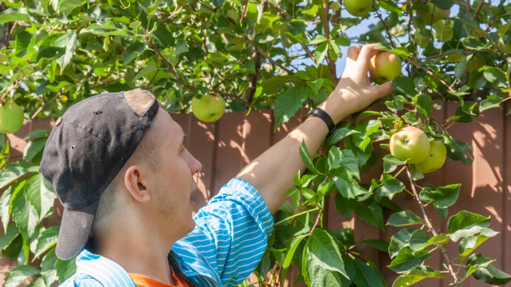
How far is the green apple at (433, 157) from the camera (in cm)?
171.9
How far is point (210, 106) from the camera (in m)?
2.014
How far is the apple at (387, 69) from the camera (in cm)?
184.9
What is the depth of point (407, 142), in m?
1.666
